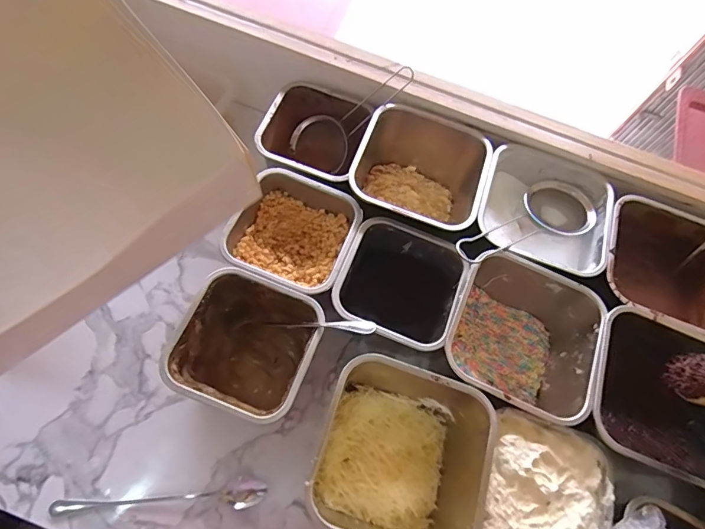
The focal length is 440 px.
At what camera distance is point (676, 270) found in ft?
1.651

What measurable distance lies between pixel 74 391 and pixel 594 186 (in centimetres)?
58.9

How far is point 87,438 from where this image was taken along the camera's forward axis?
1.378 feet

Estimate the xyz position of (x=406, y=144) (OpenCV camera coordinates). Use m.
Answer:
(0.066, -0.147, 0.536)

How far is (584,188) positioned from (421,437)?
0.329 meters

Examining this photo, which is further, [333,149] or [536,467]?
[333,149]

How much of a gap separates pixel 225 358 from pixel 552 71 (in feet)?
4.561

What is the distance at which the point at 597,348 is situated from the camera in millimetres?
405

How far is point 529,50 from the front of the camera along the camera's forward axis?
1.358m

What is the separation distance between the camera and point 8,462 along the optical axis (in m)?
0.402

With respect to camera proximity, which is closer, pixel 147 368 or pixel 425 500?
pixel 425 500

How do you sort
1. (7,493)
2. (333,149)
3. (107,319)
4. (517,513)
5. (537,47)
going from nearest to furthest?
(517,513) → (7,493) → (107,319) → (333,149) → (537,47)

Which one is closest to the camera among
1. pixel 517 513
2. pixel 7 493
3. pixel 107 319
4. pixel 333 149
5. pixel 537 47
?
pixel 517 513

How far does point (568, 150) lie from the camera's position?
1.585 feet

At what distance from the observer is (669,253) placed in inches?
20.17

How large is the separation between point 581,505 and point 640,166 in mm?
351

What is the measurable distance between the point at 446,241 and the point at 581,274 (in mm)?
136

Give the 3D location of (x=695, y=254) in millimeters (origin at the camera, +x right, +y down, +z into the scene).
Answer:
(382, -12, 488)

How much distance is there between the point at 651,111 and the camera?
1278mm

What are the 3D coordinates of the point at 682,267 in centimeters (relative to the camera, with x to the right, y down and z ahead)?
(38.3, 0.4, 50.8)

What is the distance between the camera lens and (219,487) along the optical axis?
418mm

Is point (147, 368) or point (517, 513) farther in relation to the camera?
point (147, 368)

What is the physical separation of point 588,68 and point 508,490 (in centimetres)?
155.5
